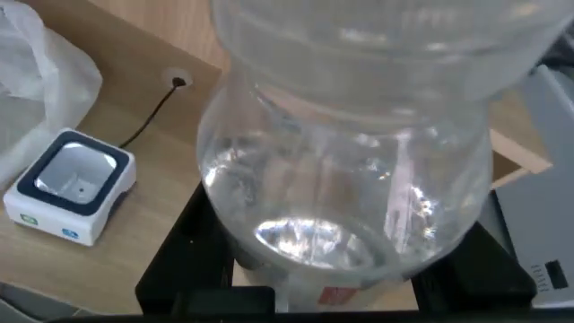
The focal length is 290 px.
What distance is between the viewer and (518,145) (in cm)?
40.7

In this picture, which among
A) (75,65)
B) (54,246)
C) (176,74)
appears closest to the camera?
(54,246)

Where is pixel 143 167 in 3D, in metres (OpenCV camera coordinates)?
(-0.214, 0.010, 0.443)

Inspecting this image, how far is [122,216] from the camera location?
0.39 m

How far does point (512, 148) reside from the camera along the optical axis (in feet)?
1.34

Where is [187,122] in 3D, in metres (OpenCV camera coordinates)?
(-0.170, -0.067, 0.514)

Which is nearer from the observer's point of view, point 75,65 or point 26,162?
point 26,162

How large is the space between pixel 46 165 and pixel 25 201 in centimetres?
4.4

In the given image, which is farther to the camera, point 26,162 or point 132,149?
point 132,149

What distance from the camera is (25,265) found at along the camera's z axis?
0.33 metres

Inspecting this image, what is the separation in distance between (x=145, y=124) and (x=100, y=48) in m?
0.18

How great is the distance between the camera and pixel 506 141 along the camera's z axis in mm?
400

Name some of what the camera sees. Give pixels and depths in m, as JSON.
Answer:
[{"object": "scanner", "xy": [69, 183], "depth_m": 0.334}]

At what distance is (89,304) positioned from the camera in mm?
332

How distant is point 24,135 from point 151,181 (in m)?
0.16

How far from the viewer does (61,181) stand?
0.33 meters

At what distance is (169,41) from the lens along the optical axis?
0.58 meters

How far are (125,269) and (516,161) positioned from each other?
56.0cm
